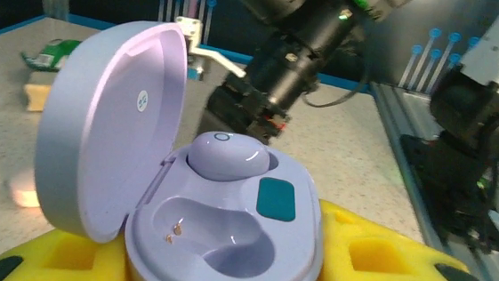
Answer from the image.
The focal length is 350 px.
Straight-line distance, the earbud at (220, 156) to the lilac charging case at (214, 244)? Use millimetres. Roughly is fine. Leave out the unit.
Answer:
22
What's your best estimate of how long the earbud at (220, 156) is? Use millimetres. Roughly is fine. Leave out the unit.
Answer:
21
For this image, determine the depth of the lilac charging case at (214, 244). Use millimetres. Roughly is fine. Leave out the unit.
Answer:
70
